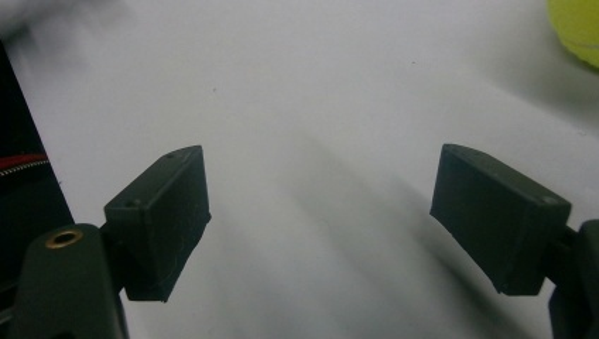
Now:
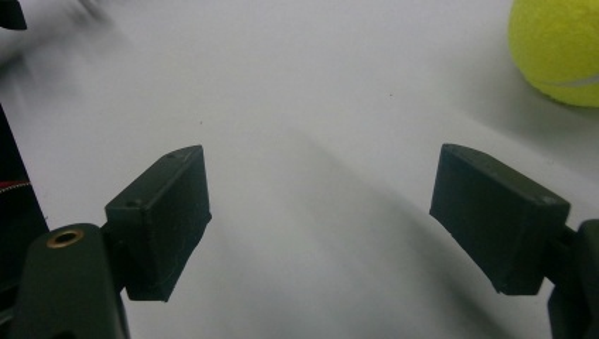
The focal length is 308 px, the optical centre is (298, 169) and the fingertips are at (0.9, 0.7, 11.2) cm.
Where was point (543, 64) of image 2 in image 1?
[586, 23]
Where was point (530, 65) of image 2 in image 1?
[571, 26]
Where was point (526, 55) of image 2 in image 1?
[567, 15]
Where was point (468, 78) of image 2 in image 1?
[497, 45]
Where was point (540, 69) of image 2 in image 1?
[582, 30]
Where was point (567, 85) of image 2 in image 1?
out of view
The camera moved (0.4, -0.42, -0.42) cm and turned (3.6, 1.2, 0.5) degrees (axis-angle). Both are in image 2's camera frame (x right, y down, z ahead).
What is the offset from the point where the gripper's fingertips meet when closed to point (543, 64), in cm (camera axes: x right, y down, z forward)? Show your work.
Same point in image 1: (586, 23)
Lens distortion: small
Without the rotation = (586, 23) rotated by (-3.6, -1.2, -0.5) degrees = (566, 46)
Shift in x = 566 − 543 = 23 px
Pixels from centre = 566 − 298 = 268 px
Depth = (focal length × move right − pixels from centre × move ahead) / shift = (308 × 0.4 − 268 × (-0.42)) / 23 = (123.2 − (-112.56)) / 23 = 235.76 / 23 = 10.3 cm
Right of the camera = (x − centre x) × depth / focal length = (543 − 298) × 10.3 / 308 = 8.2 cm
Down from the camera = (y − centre y) × depth / focal length = (64 − 169) × 10.3 / 308 = -3.5 cm
Offset = (right, down, depth) − fingertips = (8.2, -3.5, 10.3) − (0.9, 0.7, 11.2) = (7.3, -4.2, -0.9) cm
Between the fingers? no
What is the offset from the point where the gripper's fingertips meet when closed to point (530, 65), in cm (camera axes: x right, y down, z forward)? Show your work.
Same point in image 1: (571, 26)
Lens distortion: small
Without the rotation = (571, 26) rotated by (-3.6, -1.2, -0.5) degrees = (552, 49)
Shift in x = 552 − 530 = 22 px
Pixels from centre = 552 − 298 = 254 px
Depth = (focal length × move right − pixels from centre × move ahead) / shift = (308 × 0.4 − 254 × (-0.42)) / 22 = (123.2 − (-106.68)) / 22 = 229.88 / 22 = 10.4 cm
Right of the camera = (x − centre x) × depth / focal length = (530 − 298) × 10.4 / 308 = 7.8 cm
Down from the camera = (y − centre y) × depth / focal length = (65 − 169) × 10.4 / 308 = -3.5 cm
Offset = (right, down, depth) − fingertips = (7.8, -3.5, 10.4) − (0.9, 0.7, 11.2) = (6.9, -4.2, -0.8) cm
Between the fingers? no
